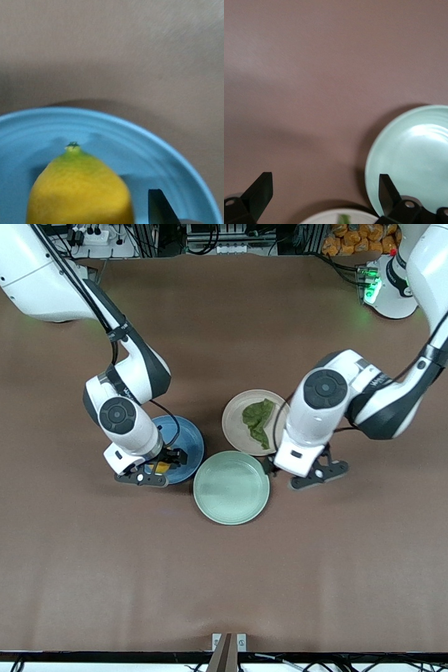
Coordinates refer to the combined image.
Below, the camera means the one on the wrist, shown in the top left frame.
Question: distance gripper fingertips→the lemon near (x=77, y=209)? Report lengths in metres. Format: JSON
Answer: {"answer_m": 0.043}

